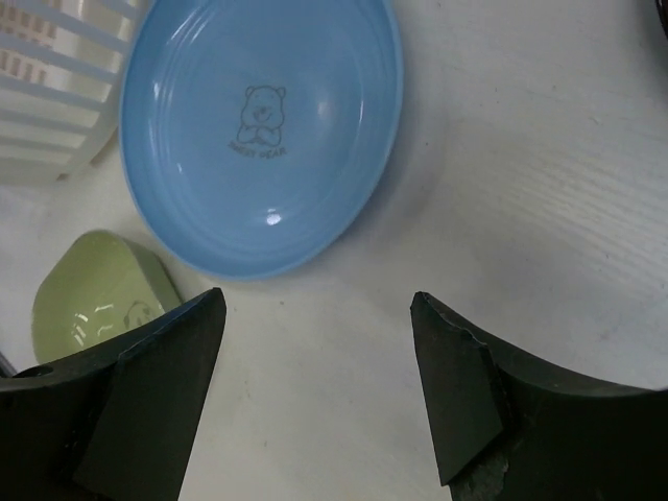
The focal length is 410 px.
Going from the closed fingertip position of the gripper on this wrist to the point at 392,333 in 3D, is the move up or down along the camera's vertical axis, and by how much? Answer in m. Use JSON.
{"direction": "down", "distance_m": 0.025}

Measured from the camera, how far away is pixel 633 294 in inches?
6.87

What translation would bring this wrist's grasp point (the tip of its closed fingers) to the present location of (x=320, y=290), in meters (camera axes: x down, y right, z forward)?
(0.003, -0.002, 0.094)

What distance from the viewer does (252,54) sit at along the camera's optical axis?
0.851 ft

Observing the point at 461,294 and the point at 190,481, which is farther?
the point at 190,481

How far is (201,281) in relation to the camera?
0.29 meters

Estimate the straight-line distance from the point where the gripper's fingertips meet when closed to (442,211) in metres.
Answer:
0.10

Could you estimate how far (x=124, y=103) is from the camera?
28.0 centimetres

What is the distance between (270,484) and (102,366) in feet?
0.74

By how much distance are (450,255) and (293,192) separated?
0.10 m

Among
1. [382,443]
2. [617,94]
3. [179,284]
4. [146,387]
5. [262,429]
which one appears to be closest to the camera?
[146,387]

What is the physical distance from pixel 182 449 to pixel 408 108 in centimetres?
18.8

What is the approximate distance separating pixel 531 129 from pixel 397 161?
0.07 m

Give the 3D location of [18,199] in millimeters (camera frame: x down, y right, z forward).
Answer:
(-55, -304, 389)

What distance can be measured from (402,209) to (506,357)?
0.14 m

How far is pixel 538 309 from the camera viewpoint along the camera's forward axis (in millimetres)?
191

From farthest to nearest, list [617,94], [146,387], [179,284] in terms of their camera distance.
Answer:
[179,284] → [617,94] → [146,387]

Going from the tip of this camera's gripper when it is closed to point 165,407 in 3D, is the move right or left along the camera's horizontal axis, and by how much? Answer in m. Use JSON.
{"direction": "left", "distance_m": 0.035}

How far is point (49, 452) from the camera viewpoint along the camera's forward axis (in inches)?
2.38

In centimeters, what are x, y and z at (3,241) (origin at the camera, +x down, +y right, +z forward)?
(-1.5, -33.1, 40.4)

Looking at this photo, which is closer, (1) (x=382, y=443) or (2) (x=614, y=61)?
(2) (x=614, y=61)

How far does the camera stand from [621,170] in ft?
0.57

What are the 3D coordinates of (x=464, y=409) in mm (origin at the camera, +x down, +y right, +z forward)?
(34, 29, 91)

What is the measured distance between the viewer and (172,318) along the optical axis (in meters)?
0.11

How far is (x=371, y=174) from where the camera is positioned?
8.32 inches

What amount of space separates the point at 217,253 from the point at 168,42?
0.15m
